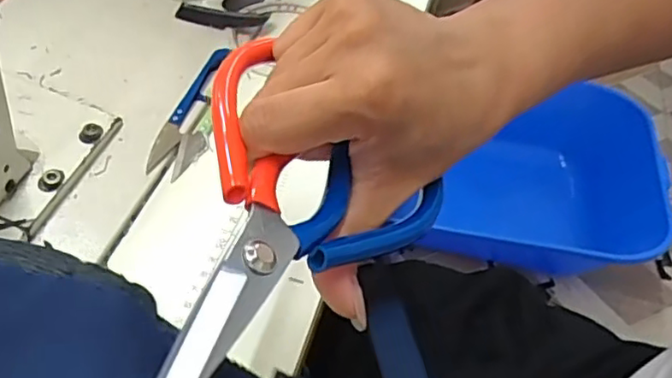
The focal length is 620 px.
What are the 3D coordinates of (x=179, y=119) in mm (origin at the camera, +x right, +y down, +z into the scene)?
(-100, -44, 382)

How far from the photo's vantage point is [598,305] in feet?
4.184

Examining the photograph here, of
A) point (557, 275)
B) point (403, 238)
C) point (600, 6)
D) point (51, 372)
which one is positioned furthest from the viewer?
point (557, 275)

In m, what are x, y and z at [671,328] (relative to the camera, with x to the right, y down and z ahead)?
(0.566, 0.246, 1.237)

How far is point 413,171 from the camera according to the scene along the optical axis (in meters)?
0.249

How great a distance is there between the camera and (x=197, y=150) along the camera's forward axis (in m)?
0.371

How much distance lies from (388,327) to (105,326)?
0.129m

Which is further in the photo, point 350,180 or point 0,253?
point 350,180

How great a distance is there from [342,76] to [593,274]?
46.31 inches

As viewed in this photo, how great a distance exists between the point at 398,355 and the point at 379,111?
0.326ft

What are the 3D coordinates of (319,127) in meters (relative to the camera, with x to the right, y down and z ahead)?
(-0.007, -0.021, 0.219)

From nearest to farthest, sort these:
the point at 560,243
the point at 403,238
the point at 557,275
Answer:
the point at 403,238, the point at 560,243, the point at 557,275

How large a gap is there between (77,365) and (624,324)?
1.242 meters

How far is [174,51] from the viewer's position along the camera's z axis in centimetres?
42.2

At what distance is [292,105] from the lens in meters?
0.217

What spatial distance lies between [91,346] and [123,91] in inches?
10.50

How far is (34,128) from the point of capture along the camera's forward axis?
336 millimetres

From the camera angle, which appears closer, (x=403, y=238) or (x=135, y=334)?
(x=135, y=334)

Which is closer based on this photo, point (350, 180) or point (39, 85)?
point (350, 180)

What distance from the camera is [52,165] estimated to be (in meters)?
0.322

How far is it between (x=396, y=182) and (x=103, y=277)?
125mm

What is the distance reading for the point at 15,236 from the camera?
0.294 m

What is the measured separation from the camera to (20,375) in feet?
0.477
